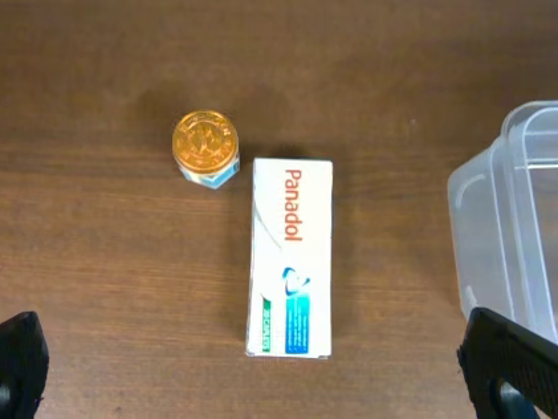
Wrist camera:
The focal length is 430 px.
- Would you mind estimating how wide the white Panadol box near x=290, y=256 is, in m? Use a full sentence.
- The white Panadol box near x=290, y=256 has a width of 0.048 metres.
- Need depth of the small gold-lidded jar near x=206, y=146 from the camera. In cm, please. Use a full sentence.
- From the viewpoint of this photo, the small gold-lidded jar near x=206, y=146 is 25.6 centimetres away.
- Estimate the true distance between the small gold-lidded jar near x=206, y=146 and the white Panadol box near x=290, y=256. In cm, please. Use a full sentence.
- The small gold-lidded jar near x=206, y=146 and the white Panadol box near x=290, y=256 are 8.4 centimetres apart.
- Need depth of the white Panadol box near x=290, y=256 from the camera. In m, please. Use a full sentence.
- The camera sees the white Panadol box near x=290, y=256 at a depth of 0.262 metres.
